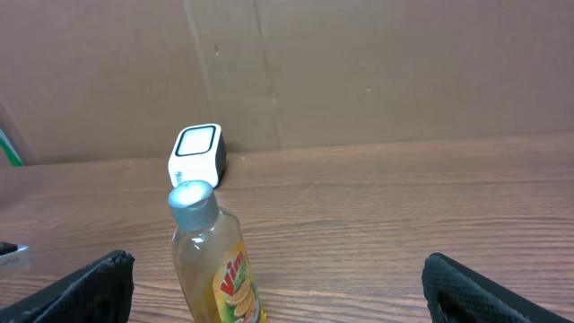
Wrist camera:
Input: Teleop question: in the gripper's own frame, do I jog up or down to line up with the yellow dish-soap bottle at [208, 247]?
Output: down
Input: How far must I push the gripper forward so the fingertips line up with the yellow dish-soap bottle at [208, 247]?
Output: roughly 9.4 centimeters
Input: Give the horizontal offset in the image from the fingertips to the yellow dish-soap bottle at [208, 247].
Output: left by 5.6 centimeters
